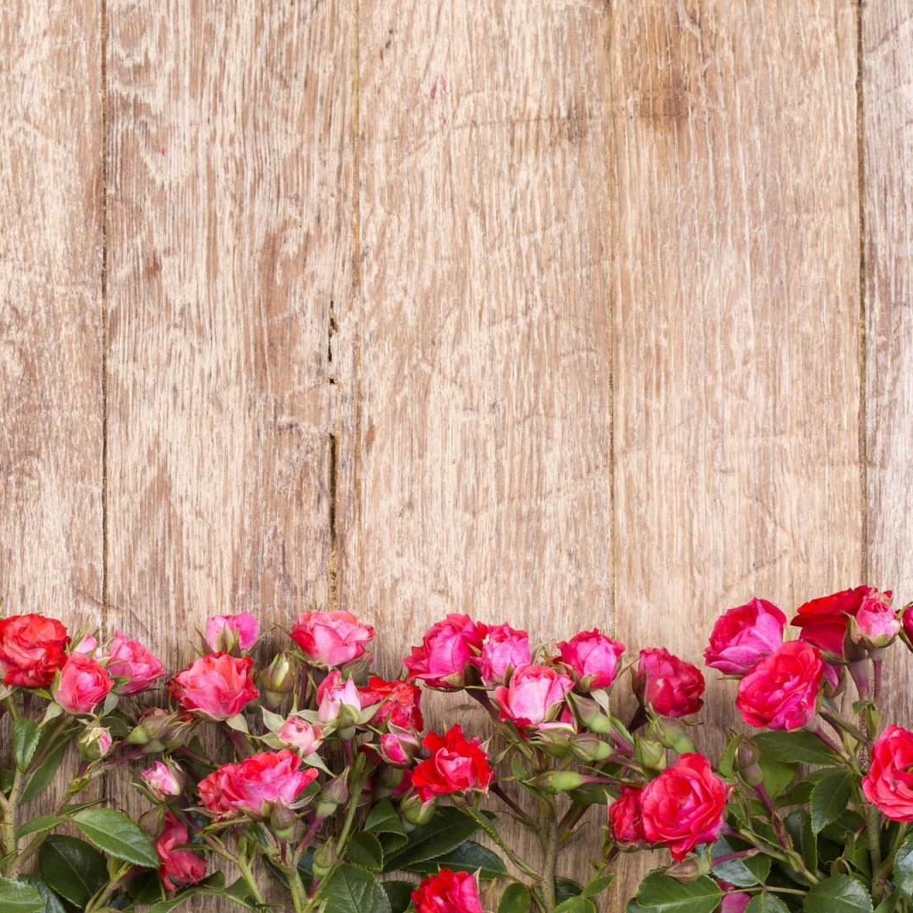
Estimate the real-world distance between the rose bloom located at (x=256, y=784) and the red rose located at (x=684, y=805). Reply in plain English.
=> About 7 inches, straight-line.
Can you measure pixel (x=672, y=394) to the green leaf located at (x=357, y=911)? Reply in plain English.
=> I'd say 11 inches.
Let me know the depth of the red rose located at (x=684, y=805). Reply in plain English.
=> 25 inches or so.
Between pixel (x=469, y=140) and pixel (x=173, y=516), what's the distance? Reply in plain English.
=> About 9 inches, straight-line.
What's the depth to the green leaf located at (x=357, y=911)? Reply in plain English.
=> The green leaf located at (x=357, y=911) sits about 26 inches away.
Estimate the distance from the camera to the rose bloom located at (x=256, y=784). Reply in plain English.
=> 25 inches.
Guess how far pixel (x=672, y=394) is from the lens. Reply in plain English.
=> I'd estimate 29 inches.
